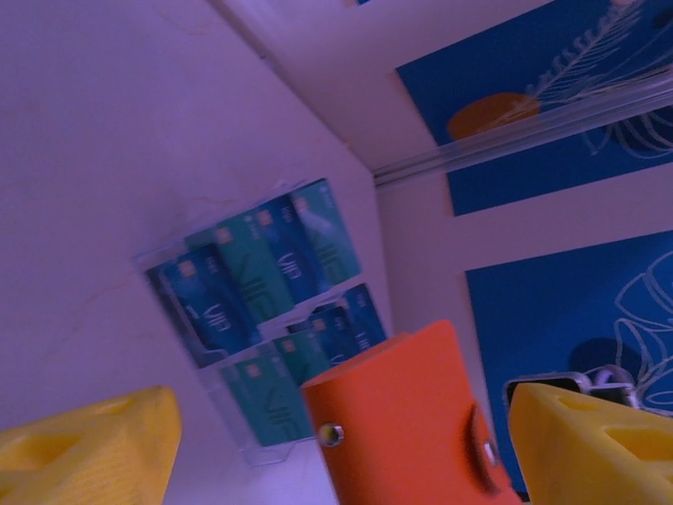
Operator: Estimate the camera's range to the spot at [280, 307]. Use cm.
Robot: 32.5 cm
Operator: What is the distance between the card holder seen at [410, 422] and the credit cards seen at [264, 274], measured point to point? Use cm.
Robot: 20.4 cm
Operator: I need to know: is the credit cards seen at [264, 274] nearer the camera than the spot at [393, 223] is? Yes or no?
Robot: yes
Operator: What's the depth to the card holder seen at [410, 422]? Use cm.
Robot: 13.2 cm
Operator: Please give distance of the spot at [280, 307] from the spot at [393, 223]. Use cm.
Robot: 57.3 cm
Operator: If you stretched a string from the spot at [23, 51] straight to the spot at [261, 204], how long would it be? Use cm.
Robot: 17.1 cm
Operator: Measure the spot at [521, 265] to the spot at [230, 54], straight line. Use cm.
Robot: 58.3 cm
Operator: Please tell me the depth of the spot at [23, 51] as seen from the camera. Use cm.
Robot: 24.8 cm
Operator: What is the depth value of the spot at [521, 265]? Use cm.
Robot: 73.9 cm
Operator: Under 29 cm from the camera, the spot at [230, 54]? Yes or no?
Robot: no
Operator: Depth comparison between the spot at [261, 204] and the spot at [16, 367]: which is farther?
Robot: the spot at [261, 204]
